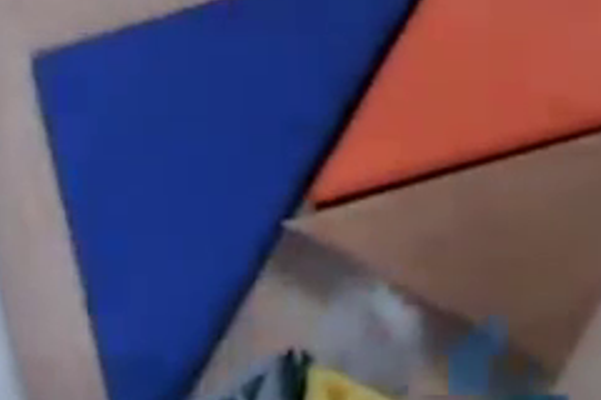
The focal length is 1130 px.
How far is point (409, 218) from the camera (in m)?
0.125
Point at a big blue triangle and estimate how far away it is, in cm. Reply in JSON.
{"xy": [196, 156], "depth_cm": 12.6}
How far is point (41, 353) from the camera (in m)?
0.129
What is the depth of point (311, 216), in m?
0.126
